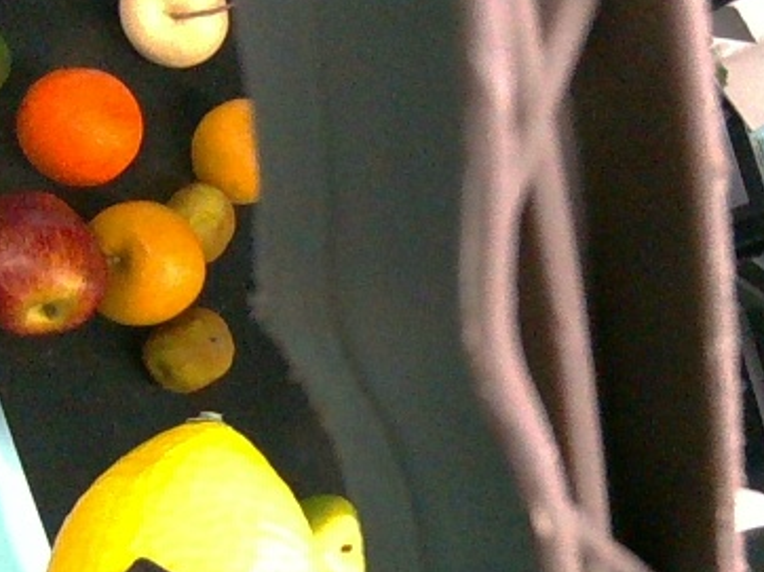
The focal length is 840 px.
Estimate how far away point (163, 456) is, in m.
0.15
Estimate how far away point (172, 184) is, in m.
0.65
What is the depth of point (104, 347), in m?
0.55
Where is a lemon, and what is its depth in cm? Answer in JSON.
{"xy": [201, 469], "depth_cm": 14.3}
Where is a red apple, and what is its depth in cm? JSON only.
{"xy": [36, 262], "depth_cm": 45.8}
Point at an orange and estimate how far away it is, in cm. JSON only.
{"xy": [79, 119], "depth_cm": 51.8}
